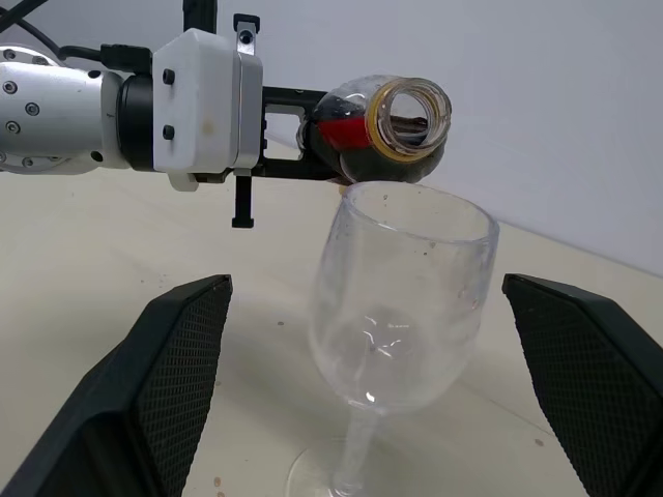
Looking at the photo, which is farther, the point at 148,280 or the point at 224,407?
the point at 148,280

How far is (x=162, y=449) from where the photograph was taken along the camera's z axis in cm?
6.4

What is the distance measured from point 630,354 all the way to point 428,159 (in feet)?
0.399

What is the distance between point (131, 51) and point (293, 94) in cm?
7.8

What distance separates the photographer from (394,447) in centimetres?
25.9

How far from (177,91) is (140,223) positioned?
0.367m

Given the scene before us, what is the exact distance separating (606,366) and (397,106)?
0.384 ft

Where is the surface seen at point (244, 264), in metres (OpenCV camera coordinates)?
(-0.085, 0.016, 0.426)

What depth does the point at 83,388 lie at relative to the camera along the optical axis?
6.0 cm

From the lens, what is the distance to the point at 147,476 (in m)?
0.062

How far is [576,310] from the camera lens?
0.248 ft

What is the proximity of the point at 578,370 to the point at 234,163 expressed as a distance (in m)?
0.129

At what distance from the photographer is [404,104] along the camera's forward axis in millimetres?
156

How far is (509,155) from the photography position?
59.4 cm

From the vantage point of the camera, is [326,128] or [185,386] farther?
[326,128]

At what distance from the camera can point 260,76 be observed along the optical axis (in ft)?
0.500

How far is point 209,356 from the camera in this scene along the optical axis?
86 mm

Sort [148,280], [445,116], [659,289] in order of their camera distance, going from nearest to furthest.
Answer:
[445,116]
[148,280]
[659,289]

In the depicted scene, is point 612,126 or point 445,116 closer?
point 445,116

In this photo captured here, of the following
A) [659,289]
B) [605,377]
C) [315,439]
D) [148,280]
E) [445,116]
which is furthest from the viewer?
[659,289]

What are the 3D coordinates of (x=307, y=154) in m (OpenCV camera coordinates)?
(-0.010, -0.049, 0.211)

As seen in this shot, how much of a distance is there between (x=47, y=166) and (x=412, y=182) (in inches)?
6.88

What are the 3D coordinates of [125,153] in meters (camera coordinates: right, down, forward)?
(-0.097, -0.046, 0.195)
